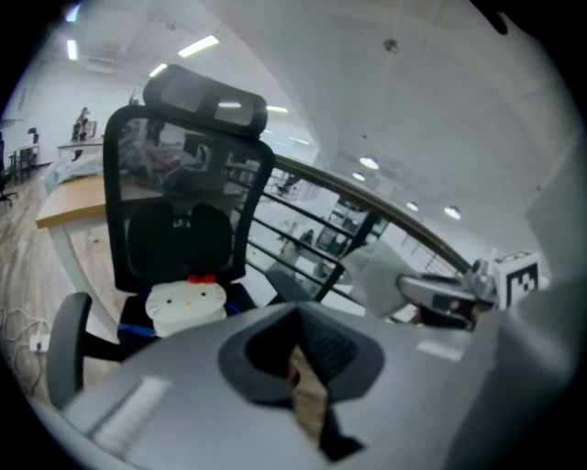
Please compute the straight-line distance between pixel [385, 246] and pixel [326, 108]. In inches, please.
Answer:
approximately 137.6 in
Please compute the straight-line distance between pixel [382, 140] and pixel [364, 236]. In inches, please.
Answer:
approximately 165.3 in
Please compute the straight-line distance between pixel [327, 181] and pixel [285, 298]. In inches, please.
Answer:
approximately 21.8 in
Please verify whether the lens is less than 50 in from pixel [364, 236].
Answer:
yes
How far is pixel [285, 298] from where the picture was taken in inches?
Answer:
approximately 14.6 in
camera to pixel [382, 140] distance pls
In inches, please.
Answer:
approximately 120.8 in
